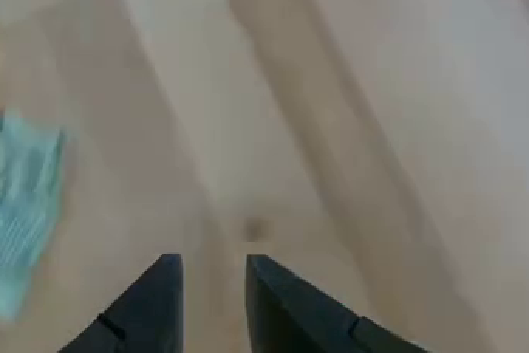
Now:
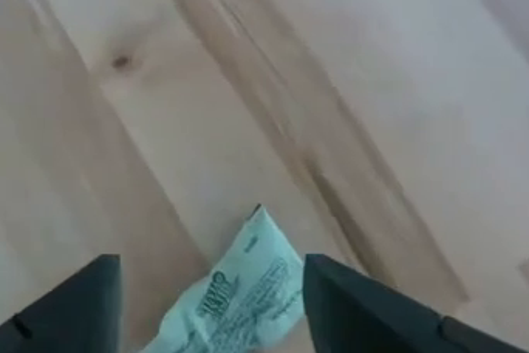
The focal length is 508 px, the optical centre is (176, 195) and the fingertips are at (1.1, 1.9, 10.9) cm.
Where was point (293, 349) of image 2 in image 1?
out of view
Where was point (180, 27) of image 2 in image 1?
[314, 201]
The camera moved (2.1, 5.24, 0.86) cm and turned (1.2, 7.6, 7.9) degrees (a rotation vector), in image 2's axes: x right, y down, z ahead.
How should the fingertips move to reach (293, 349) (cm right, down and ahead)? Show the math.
Match in image 1: out of view, so can't triangulate
Depth by eye ≈ 14.0 cm
Right of the camera = (x - centre x) × depth / focal length = (293 - 176) × 14.0 / 508 = 3.2 cm
Down from the camera = (y - centre y) × depth / focal length = (349 - 195) × 14.0 / 508 = 4.2 cm
From the fingertips = (right, down, depth) - fingertips = (3.2, 4.2, 14.0) - (1.1, 1.9, 10.9) = (2.1, 2.3, 3.1) cm
Between the fingers? no
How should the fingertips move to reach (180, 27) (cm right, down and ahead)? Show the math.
Match in image 1: (314, 201)
Lens distortion: small
With the camera's turn undone = (314, 201) rotated by (-1.2, -7.6, -7.9) degrees = (244, 197)
Parallax in y = 197 - 27 = 170 px
Pixels from centre = 197 - 195 = 2 px
Depth = (focal length × move down - pixels from centre × move ahead) / parallax = (508 × 5.24 - 2 × 0.86) / 170 = (2661.92 - 1.72) / 170 = 2660.2 / 170 = 15.6 cm
Right of the camera = (x - centre x) × depth / focal length = (180 - 176) × 15.6 / 508 = 0.1 cm
Down from the camera = (y - centre y) × depth / focal length = (27 - 195) × 15.6 / 508 = -5.2 cm
From the fingertips = (right, down, depth) - fingertips = (0.1, -5.2, 15.6) - (1.1, 1.9, 10.9) = (-1.0, -7.1, 4.7) cm
Between the fingers? no
